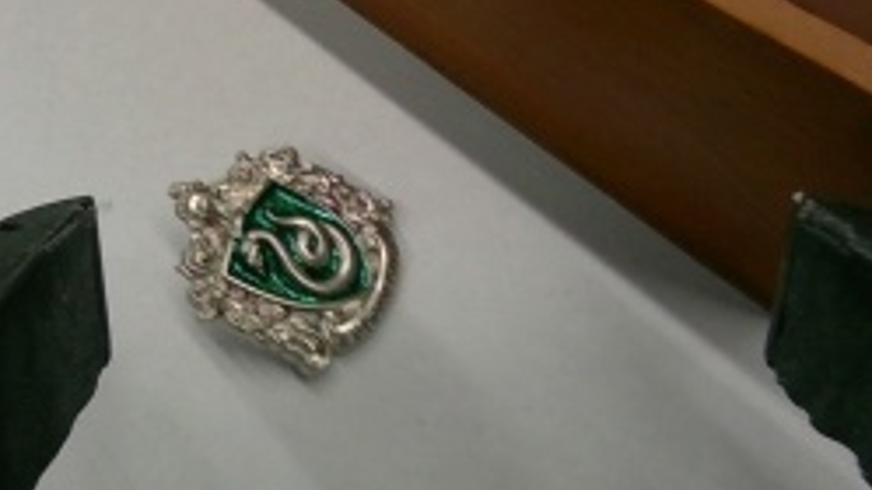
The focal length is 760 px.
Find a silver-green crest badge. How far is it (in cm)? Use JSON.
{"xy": [288, 271], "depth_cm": 12.1}
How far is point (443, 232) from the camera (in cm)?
13.4
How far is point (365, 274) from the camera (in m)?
0.125
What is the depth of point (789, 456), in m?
0.111
